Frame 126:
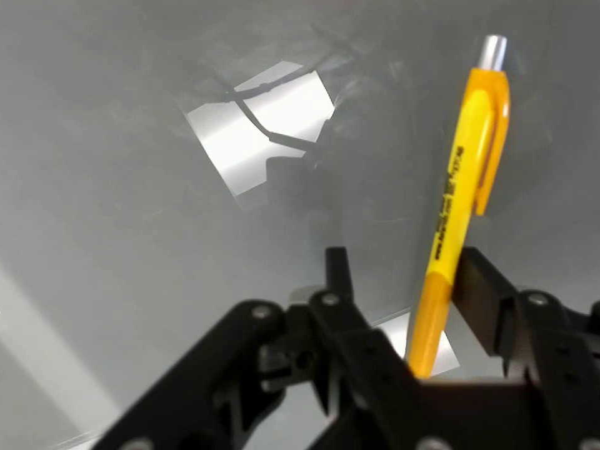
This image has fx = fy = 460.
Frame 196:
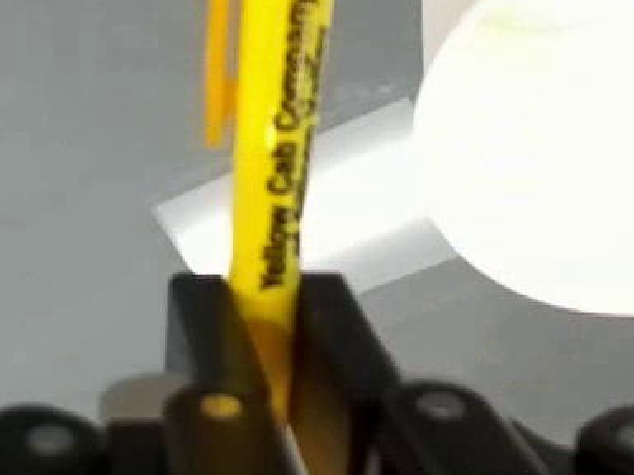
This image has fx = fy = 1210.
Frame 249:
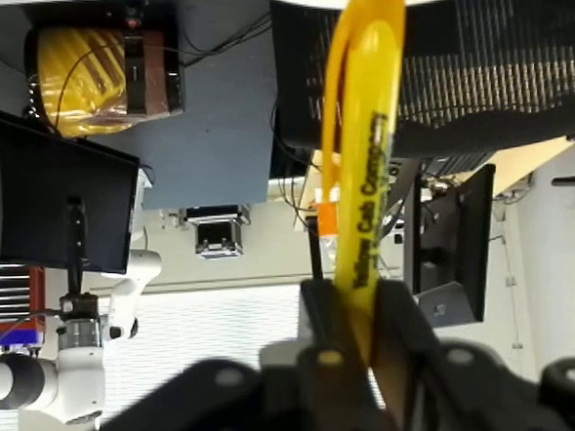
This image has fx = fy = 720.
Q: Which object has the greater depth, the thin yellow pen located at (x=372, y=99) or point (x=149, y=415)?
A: The thin yellow pen located at (x=372, y=99) is the farther one.
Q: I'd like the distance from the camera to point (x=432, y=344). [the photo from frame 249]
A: Somewhere near 5.4 inches.
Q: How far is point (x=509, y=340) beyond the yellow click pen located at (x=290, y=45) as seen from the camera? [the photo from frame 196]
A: 10.9 inches more distance.
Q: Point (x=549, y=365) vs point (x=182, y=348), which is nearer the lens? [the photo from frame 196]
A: It looks like point (x=182, y=348) is nearer.
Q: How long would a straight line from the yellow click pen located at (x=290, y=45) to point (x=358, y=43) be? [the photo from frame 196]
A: Straight line: 8.1 inches.
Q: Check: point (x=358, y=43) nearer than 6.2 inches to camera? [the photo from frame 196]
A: no
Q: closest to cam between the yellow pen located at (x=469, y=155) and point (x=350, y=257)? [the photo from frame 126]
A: Looks like the yellow pen located at (x=469, y=155).
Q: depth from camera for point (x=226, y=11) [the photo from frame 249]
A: Estimated at 61.2 inches.
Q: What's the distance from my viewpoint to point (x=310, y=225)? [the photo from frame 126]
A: I'd say 6.7 inches.
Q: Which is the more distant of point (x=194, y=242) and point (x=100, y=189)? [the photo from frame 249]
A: The farther one is point (x=194, y=242).
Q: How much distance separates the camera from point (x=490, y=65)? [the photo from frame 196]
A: Roughly 9.2 inches from the viewpoint.
